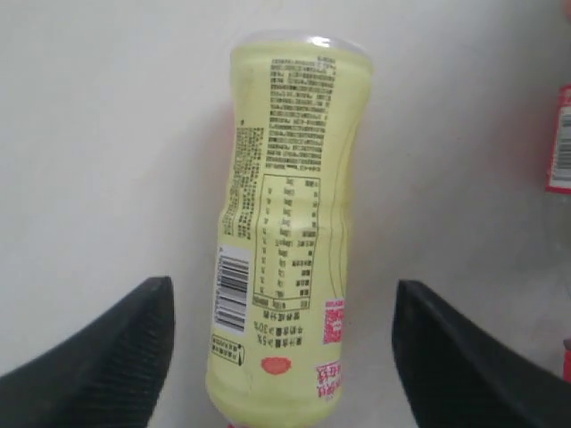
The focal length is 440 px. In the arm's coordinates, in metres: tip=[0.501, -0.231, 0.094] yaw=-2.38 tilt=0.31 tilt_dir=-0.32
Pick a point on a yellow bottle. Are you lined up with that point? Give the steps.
Yellow bottle: at (285, 224)
Going straight down, the gripper lands at: (308, 261)
Offset right in the image ≈ -0.009 m
Offset up in the image ≈ 0.015 m
Image right, in the arm's axes = (cos(yaw), sin(yaw)) = (cos(-2.38), sin(-2.38)) = (-0.724, -0.690)
Image up, in the arm's axes = (-sin(yaw), cos(yaw)) = (0.690, -0.724)
Move = offset right * image right + offset up * image up = -0.009 * (-0.724, -0.690) + 0.015 * (0.690, -0.724) = (0.017, -0.005) m
Target = tip + move = (0.501, -0.231) + (0.017, -0.005) = (0.518, -0.236) m
Distance to move = sqrt(0.017^2 + (-0.005)^2) = 0.018 m
Lined up (within 0.02 m)? 0.018 < 0.02, so yes
